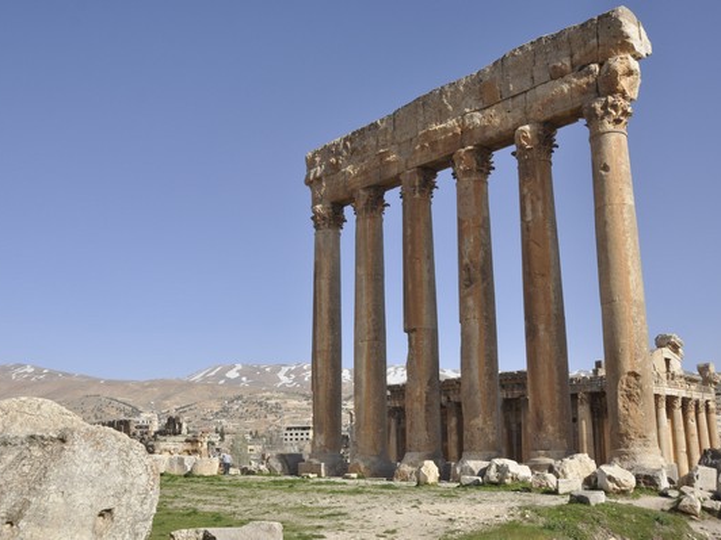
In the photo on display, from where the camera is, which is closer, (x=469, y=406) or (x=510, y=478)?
(x=510, y=478)

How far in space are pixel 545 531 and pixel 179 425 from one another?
39.4 metres

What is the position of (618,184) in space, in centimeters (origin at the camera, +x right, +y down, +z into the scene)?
(625, -207, 1952)

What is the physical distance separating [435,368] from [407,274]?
120 inches

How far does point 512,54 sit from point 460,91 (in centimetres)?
207

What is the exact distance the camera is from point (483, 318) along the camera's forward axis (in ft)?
73.9

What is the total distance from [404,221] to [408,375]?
490cm

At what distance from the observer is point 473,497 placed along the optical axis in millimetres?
16098

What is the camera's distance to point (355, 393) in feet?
86.3

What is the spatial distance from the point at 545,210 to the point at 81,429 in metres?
16.6

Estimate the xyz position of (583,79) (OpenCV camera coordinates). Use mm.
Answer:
(5694, -4879, 20581)

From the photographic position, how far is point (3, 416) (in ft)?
24.1

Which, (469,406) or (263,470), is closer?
(469,406)

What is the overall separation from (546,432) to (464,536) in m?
9.83

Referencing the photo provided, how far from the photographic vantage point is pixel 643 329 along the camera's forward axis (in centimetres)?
1884

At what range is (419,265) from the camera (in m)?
24.7

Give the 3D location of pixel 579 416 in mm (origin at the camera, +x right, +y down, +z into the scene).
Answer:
(9324, 6234, 34328)

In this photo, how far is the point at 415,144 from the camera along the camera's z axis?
2538cm

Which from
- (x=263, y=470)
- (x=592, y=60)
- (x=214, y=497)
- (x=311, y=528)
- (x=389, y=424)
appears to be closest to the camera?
(x=311, y=528)

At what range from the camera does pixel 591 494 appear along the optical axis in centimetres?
1415

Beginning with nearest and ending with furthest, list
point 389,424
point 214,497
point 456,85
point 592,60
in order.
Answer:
1. point 214,497
2. point 592,60
3. point 456,85
4. point 389,424

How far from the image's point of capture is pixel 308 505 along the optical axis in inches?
602

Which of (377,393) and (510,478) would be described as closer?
(510,478)
